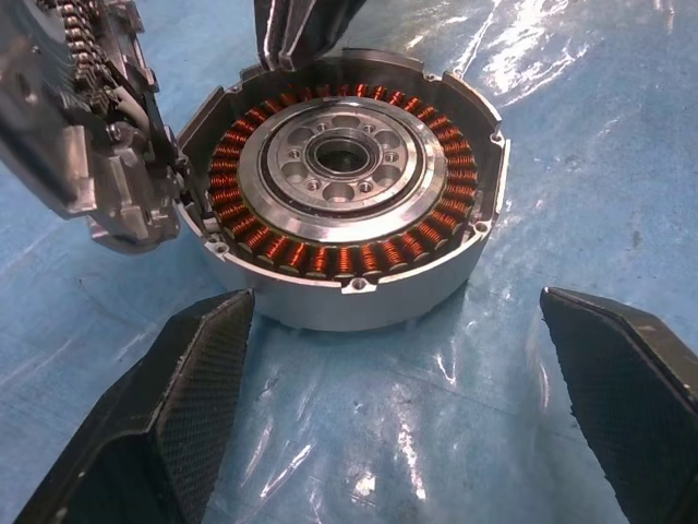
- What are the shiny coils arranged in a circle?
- They are the wire windings of an electric motor.
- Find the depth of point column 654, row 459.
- about 6.4 centimetres
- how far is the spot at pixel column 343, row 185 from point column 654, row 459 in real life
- about 8.9 centimetres
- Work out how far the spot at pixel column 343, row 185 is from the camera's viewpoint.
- about 11.7 centimetres
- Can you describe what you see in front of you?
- An open, round metal motor with a ring of copper windings sits on a shiny, plastic-like blue surface. A mechanical device with metal parts reaches in at the upper left, and another dark tip hangs over the motor's far edge. Two dark, textured gripper fingers, most likely yours, come in from the lower left and right.
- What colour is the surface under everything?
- The surface is blue.
